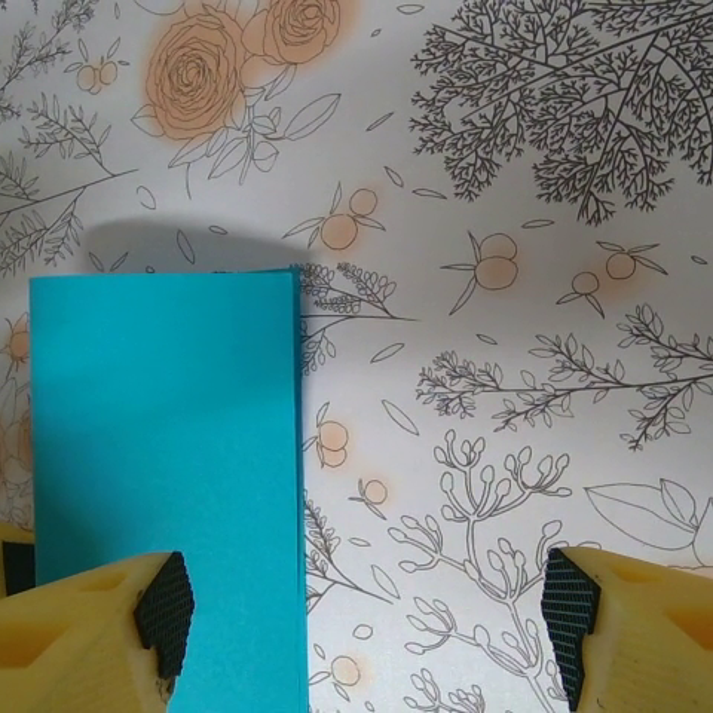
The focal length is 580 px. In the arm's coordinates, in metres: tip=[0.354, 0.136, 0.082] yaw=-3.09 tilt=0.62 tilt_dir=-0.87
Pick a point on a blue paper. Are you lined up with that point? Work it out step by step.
Blue paper: pixel (167, 375)
Going straight down, the gripper lands at: (465, 495)
Error right in the picture ≈ -0.080 m
Error up in the picture ≈ 0.034 m
Picture right, in the arm's axes = (cos(yaw), sin(yaw)) = (cos(-3.09), sin(-3.09)) = (-0.999, -0.052)
Picture up, in the arm's axes = (-sin(yaw), cos(yaw)) = (0.052, -0.999)
Move = error right × picture right + error up × picture up = -0.080 × (-0.999, -0.052) + 0.034 × (0.052, -0.999) = (0.082, -0.030) m
Goal = tip + move = (0.354, 0.136) + (0.082, -0.030) = (0.436, 0.106) m
Length of the move = √(0.082² + (-0.030)²) = 0.087 m
Lined up (within 0.02 m)? 0.087 ≥ 0.02, so no
